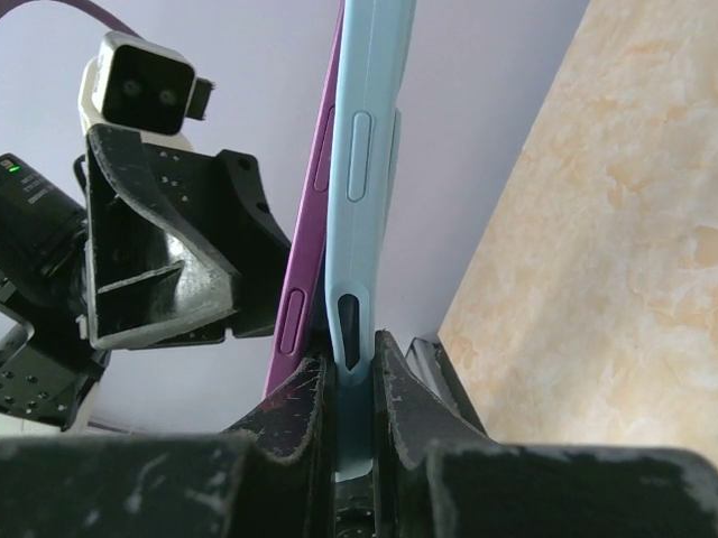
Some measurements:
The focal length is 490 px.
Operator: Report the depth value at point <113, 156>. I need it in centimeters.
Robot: Roughly 21.4 cm from the viewpoint.
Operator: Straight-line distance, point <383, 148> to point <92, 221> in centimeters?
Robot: They're about 16.6 cm apart.
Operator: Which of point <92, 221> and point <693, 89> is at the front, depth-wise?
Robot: Point <92, 221> is closest.
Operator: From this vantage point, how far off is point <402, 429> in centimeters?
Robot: 7.6 cm from the camera.
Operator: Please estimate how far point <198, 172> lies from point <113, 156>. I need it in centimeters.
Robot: Around 4.7 cm.
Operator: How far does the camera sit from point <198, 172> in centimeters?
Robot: 25.4 cm from the camera.
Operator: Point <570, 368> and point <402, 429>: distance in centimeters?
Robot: Looks like 35.1 cm.
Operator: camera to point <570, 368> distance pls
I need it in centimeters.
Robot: Depth: 38.2 cm.
